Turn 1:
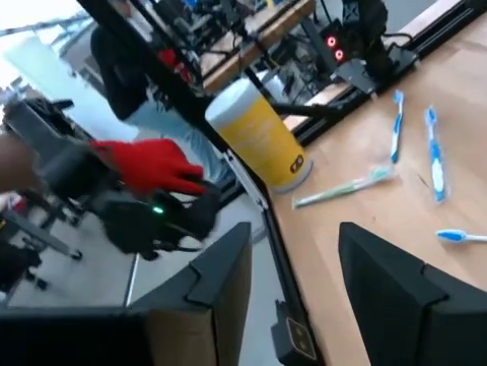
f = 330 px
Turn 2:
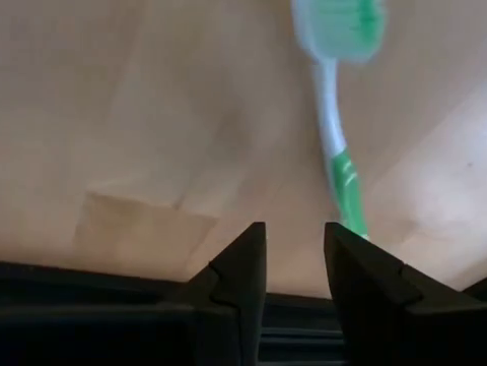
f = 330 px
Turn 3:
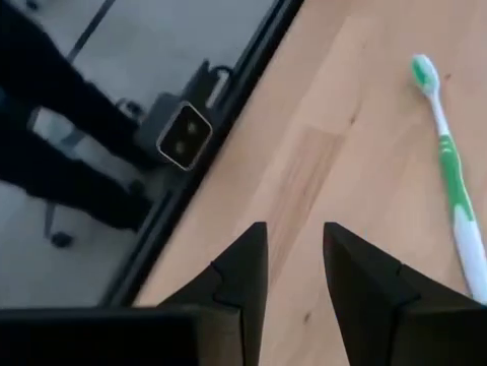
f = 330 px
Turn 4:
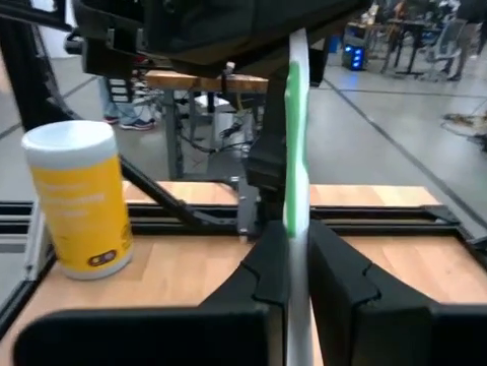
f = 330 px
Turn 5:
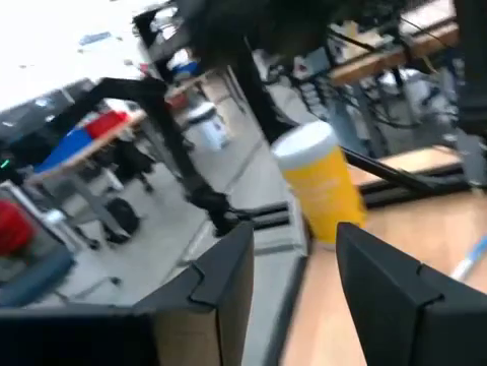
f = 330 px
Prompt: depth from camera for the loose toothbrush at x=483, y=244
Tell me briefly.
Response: Depth: 17.3 inches.

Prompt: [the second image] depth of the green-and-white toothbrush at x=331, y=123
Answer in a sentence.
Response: It's roughly 4.0 inches from the lens.

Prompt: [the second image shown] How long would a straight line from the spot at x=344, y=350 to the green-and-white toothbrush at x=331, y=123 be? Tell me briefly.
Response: Looks like 8.1 inches.

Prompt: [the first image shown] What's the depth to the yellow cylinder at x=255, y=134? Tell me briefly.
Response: Estimated at 23.3 inches.

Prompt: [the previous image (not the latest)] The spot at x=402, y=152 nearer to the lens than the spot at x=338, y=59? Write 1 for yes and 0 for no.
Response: 1

